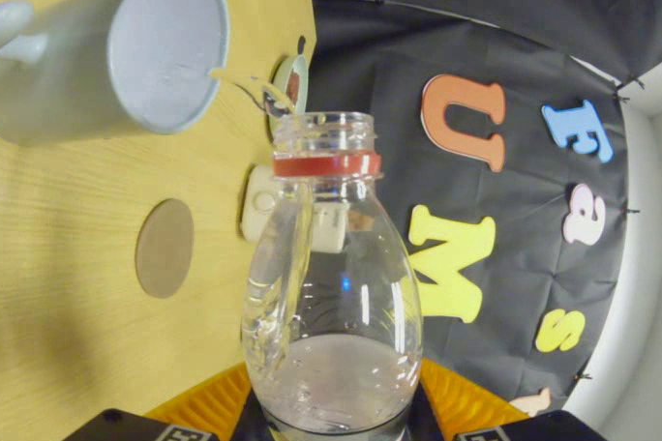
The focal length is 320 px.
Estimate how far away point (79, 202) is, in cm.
18.7
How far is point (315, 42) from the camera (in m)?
0.78
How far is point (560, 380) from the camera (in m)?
0.96
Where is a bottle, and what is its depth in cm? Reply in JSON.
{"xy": [330, 313], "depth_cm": 9.0}
